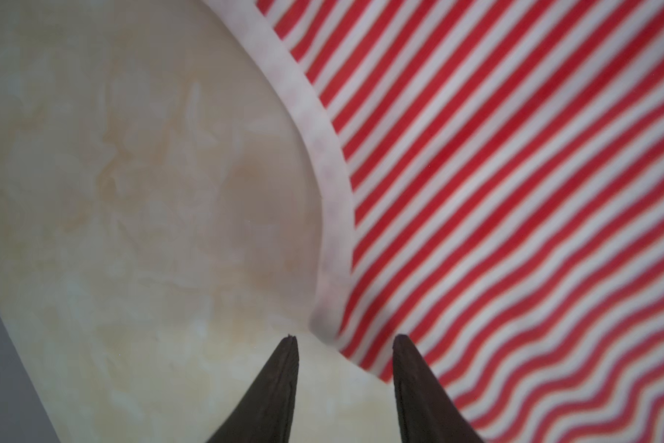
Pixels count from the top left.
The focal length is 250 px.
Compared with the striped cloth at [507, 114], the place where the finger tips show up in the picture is lower.
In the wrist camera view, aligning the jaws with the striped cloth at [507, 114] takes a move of 58 mm right and 78 mm up.
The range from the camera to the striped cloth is 84 mm.
